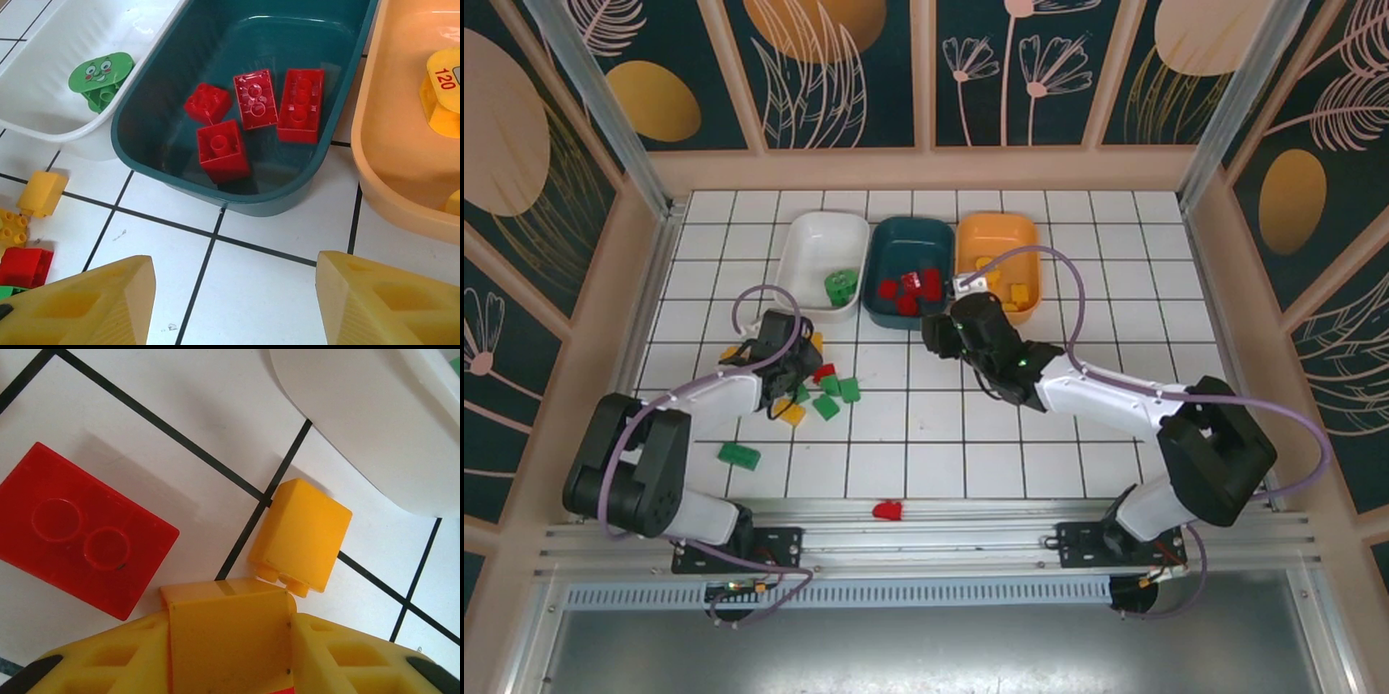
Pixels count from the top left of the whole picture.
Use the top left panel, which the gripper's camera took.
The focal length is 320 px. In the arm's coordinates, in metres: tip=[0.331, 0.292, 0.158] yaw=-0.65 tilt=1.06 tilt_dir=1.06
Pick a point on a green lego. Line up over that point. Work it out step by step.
Green lego: pixel (101, 78)
Spot straight below the gripper: (287, 322)
Offset right in the picture ~ -0.132 m
Offset up in the picture ~ 0.187 m
Picture right, in the arm's axes = (cos(yaw), sin(yaw)) = (cos(-0.65), sin(-0.65)) = (0.796, -0.605)
Picture up, in the arm's axes = (-sin(yaw), cos(yaw)) = (0.605, 0.796)
Move = offset right * picture right + offset up * picture up = -0.132 * (0.796, -0.605) + 0.187 * (0.605, 0.796) = (0.008, 0.229) m
New position = tip + move = (0.331, 0.292) + (0.008, 0.229) = (0.339, 0.521) m
Distance to move = sqrt(0.008**2 + 0.229**2) = 0.229 m
Lined up before moving (within 0.02 m)? 0.229 >= 0.02, so no
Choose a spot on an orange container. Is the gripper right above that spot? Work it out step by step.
Orange container: pixel (389, 102)
Spot straight below the gripper: (287, 322)
Offset right in the picture ~ 0.104 m
Offset up in the picture ~ 0.161 m
Picture right, in the arm's axes = (cos(yaw), sin(yaw)) = (cos(-0.65), sin(-0.65)) = (0.796, -0.605)
Picture up, in the arm's axes = (-sin(yaw), cos(yaw)) = (0.605, 0.796)
Move = offset right * picture right + offset up * picture up = 0.104 * (0.796, -0.605) + 0.161 * (0.605, 0.796) = (0.180, 0.065) m
New position = tip + move = (0.331, 0.292) + (0.180, 0.065) = (0.511, 0.357) m
Distance to move = sqrt(0.180**2 + 0.065**2) = 0.191 m
Lined up (within 0.02 m)? 0.191 >= 0.02, so no
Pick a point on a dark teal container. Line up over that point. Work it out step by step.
Dark teal container: pixel (324, 5)
Spot straight below the gripper: (287, 322)
Offset right in the picture ~ 0.071 m
Offset up in the picture ~ 0.272 m
Picture right, in the arm's axes = (cos(yaw), sin(yaw)) = (cos(-0.65), sin(-0.65)) = (0.796, -0.605)
Picture up, in the arm's axes = (-sin(yaw), cos(yaw)) = (0.605, 0.796)
Move = offset right * picture right + offset up * picture up = 0.071 * (0.796, -0.605) + 0.272 * (0.605, 0.796) = (0.221, 0.174) m
New position = tip + move = (0.331, 0.292) + (0.221, 0.174) = (0.552, 0.466) m
Distance to move = sqrt(0.221**2 + 0.174**2) = 0.281 m
Lined up before moving (within 0.02 m)? 0.281 >= 0.02, so no
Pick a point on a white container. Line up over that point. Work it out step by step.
White container: pixel (130, 13)
Spot straight below the gripper: (287, 322)
Offset right in the picture ~ -0.162 m
Offset up in the picture ~ 0.365 m
Picture right, in the arm's axes = (cos(yaw), sin(yaw)) = (cos(-0.65), sin(-0.65)) = (0.796, -0.605)
Picture up, in the arm's axes = (-sin(yaw), cos(yaw)) = (0.605, 0.796)
Move = offset right * picture right + offset up * picture up = -0.162 * (0.796, -0.605) + 0.365 * (0.605, 0.796) = (0.092, 0.389) m
New position = tip + move = (0.331, 0.292) + (0.092, 0.389) = (0.423, 0.681) m
Distance to move = sqrt(0.092**2 + 0.389**2) = 0.400 m
Lined up before moving (within 0.02 m)? 0.400 >= 0.02, so no
